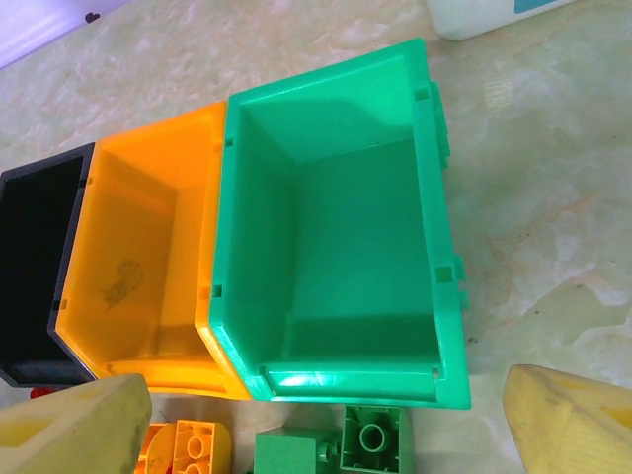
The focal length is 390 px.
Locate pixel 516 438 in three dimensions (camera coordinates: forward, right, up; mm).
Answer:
(88, 46, -47)

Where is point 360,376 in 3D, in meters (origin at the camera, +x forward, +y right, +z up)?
(0.201, 0.022, -0.073)

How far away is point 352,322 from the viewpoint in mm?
247

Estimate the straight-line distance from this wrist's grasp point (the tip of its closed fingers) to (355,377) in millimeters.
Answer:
117

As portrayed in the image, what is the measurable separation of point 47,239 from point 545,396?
0.412 meters

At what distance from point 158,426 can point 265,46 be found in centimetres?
32.5

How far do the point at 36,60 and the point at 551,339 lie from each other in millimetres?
701

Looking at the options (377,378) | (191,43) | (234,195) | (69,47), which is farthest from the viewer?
(69,47)

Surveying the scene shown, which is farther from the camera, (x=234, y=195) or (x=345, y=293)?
(x=345, y=293)

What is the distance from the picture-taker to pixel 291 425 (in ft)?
0.808

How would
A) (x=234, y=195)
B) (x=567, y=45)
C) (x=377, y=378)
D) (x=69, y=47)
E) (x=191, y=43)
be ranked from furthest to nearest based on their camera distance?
(x=69, y=47) > (x=191, y=43) > (x=567, y=45) > (x=234, y=195) > (x=377, y=378)

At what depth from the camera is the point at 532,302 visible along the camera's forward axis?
0.210m

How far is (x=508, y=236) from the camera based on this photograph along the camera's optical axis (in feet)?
0.737

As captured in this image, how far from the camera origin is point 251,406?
0.859 feet

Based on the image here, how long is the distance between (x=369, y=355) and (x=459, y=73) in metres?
0.201

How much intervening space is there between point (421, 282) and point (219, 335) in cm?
12.2

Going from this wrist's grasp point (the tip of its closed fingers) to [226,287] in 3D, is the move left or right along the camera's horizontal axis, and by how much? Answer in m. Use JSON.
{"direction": "left", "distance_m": 0.050}

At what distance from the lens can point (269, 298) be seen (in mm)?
242

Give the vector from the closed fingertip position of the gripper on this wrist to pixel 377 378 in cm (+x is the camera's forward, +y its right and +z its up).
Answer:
(10.6, 2.9, -3.7)

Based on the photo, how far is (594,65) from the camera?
0.231 m

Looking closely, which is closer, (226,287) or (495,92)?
(226,287)

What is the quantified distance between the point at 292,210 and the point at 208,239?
8.5cm

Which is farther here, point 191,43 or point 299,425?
point 191,43

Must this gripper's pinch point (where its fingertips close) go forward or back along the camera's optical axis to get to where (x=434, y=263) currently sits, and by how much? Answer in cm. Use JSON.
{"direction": "forward", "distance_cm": 6.9}

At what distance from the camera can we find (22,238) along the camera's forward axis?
1.109 feet

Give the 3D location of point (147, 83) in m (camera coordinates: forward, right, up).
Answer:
(0.418, -0.187, 0.169)

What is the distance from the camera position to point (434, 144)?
0.587ft
